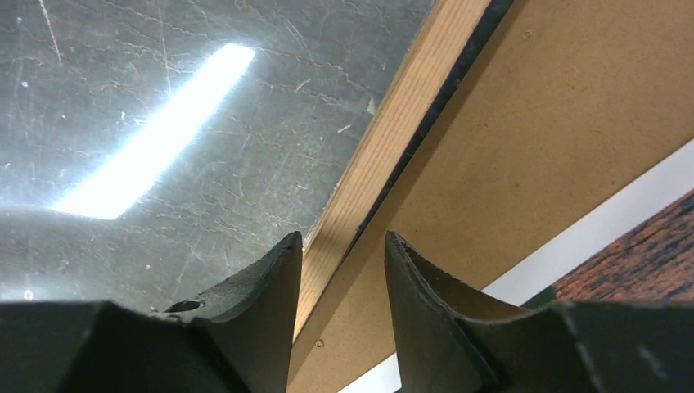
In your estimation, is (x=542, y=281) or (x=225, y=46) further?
(x=225, y=46)

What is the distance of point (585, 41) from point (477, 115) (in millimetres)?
52

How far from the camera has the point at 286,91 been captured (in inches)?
7.33

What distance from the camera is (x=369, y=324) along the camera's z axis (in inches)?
7.10

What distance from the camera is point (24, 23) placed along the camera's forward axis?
0.226m

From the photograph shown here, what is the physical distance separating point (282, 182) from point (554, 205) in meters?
0.131

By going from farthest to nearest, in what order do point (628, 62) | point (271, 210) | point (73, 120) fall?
point (73, 120) > point (271, 210) > point (628, 62)

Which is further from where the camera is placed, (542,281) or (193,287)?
(193,287)

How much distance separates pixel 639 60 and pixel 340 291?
0.166 metres

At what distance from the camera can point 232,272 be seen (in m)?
0.201

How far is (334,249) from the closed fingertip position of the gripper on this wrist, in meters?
0.010

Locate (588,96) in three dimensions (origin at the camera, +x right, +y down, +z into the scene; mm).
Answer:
(103, -43, 149)

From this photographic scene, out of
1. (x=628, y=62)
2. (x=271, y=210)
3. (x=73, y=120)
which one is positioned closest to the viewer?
(x=628, y=62)

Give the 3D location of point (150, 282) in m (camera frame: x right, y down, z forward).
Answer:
(-0.119, 0.052, 0.216)

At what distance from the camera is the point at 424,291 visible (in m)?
0.083

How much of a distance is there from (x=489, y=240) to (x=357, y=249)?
0.063 metres

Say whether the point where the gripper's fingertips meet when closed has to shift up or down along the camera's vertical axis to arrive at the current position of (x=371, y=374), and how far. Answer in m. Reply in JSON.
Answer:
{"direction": "down", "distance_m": 0.074}

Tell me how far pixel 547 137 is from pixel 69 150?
0.901 ft

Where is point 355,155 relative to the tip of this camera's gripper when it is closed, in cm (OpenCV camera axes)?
(0.5, -3.5, 0.0)

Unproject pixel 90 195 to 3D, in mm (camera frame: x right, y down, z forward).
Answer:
(-162, -2, 223)

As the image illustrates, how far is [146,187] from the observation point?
0.695ft

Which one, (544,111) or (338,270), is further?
(338,270)

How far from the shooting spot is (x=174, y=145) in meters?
0.205

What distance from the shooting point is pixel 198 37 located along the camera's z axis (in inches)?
7.74

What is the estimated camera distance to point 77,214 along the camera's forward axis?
0.741 feet

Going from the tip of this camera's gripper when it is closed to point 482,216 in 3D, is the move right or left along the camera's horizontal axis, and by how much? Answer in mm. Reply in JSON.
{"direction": "right", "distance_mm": 65}

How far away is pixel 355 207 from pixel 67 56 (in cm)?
21.3
